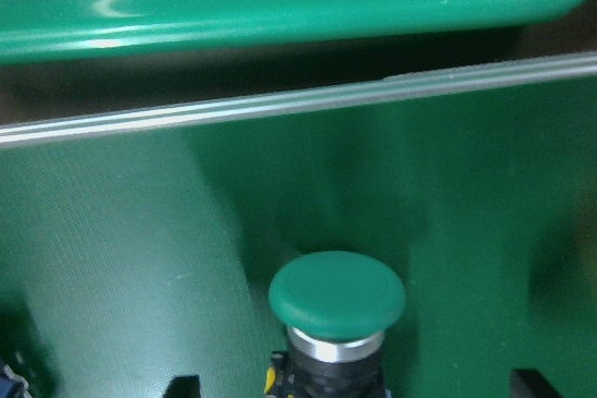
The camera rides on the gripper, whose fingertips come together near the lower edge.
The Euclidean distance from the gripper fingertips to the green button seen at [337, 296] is 1.5 in.
